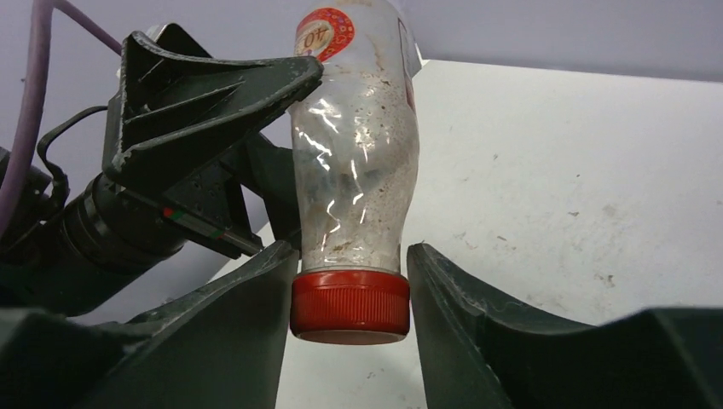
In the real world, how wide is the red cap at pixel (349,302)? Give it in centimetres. About 3.7 centimetres.
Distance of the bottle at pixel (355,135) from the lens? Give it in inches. The bottle at pixel (355,135) sits about 5.0 inches away.
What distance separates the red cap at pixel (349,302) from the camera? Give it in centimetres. The camera is 10.9 centimetres from the red cap at pixel (349,302).
